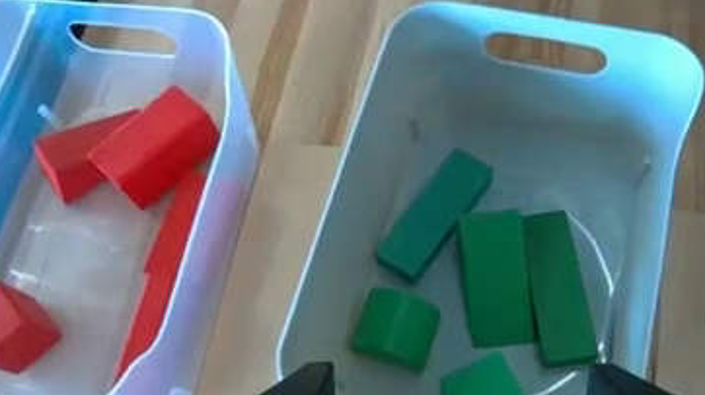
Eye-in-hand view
Question: As the image shows it, is the green block at (458, 183) left or right of the red cube at (4, 327)?
Answer: right

Question: In the image, to move the green block at (458, 183) to the red cube at (4, 327), is the direction down or up?
Answer: down

Question: Considering only width, is the green block at (458, 183) narrow enough to pass between fingers opened to 0.063 m? (yes/no)
Answer: yes

